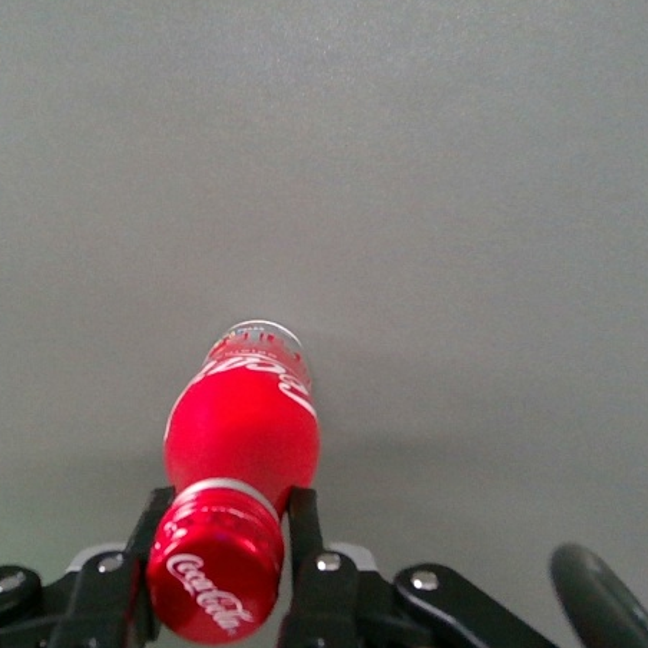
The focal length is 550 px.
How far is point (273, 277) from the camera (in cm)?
28.8
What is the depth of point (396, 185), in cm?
27.6
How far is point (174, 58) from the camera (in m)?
0.275
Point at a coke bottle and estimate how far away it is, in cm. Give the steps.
Position in the image: (243, 425)
Endpoints: (168, 473), (290, 489)
Size in the image = sqrt((290 - 168)^2 + (489 - 473)^2) = 123 px
Actual size: about 3.1 cm
Depth = focal length * actual size / size in the image = 550 * 3.1 / 123 = 13.9 cm
